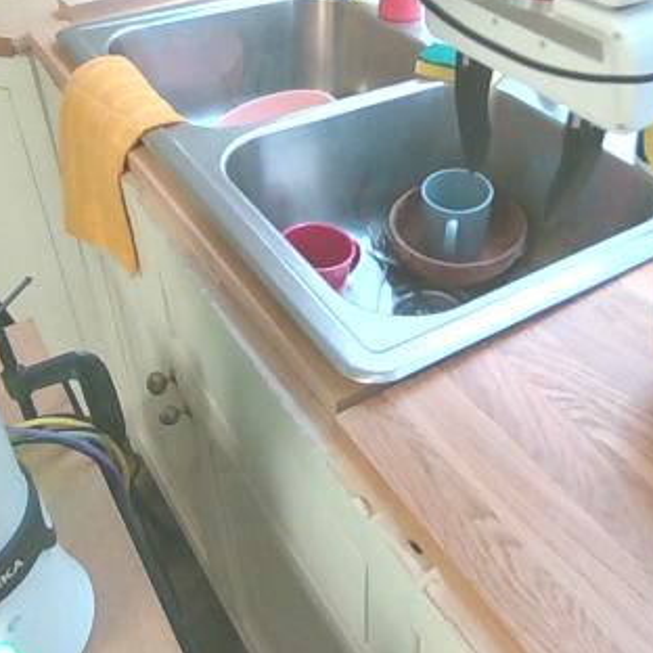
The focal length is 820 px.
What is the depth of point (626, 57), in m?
0.46
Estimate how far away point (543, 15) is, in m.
0.51
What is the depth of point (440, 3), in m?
0.59
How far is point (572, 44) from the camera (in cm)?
49.9
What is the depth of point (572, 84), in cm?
51.0
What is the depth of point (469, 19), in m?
0.57
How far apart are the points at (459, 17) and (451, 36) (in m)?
0.02
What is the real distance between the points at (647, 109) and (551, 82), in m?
0.07
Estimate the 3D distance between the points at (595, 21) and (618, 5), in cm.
2.9
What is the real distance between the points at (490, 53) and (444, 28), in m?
0.05
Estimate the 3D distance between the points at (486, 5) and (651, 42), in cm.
13.0
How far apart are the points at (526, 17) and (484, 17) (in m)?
0.04
